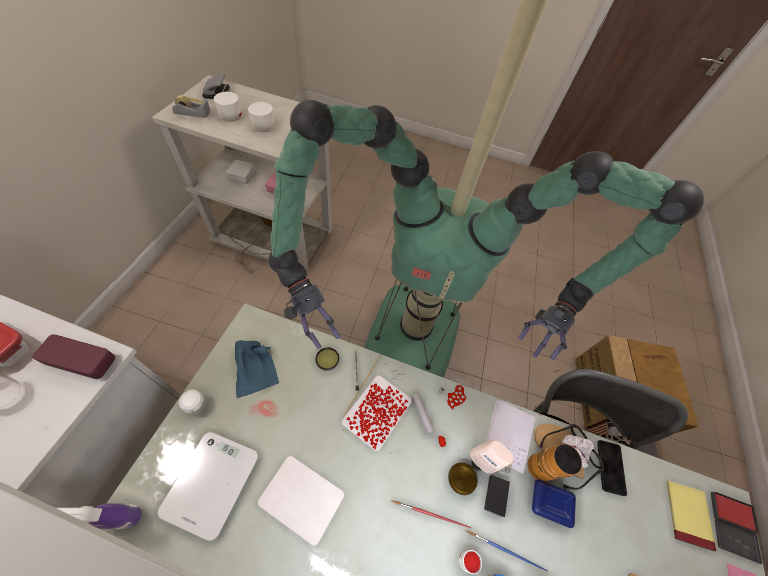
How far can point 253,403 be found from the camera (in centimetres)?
109.2

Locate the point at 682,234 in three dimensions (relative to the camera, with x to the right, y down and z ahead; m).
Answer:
(2.305, -0.413, 2.780)

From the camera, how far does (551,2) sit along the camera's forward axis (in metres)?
2.204

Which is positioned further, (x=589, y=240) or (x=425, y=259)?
(x=589, y=240)

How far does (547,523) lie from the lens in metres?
0.990

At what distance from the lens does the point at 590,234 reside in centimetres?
268.7

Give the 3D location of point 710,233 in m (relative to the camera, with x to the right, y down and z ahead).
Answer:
(2.438, -0.407, 2.689)

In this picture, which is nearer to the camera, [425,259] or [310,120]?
[310,120]

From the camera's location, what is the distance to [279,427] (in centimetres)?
106.2

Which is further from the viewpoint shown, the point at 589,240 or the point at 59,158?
the point at 589,240

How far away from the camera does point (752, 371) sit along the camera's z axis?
2017mm

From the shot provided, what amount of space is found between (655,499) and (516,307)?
131.4cm

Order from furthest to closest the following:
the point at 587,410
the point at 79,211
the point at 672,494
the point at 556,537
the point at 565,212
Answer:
the point at 565,212, the point at 587,410, the point at 79,211, the point at 672,494, the point at 556,537

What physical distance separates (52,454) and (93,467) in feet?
0.647

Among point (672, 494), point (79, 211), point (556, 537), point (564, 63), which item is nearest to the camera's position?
point (556, 537)

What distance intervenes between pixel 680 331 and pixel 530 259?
39.65 inches

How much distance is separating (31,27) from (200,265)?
1.230m

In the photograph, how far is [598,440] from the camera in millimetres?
1122

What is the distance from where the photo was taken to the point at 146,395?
1126 mm

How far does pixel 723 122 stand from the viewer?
2378 mm

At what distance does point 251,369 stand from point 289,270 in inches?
16.13

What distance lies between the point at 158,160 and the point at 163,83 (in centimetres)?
39.3

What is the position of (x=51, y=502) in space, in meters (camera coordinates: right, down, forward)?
(-0.841, 0.543, 0.911)
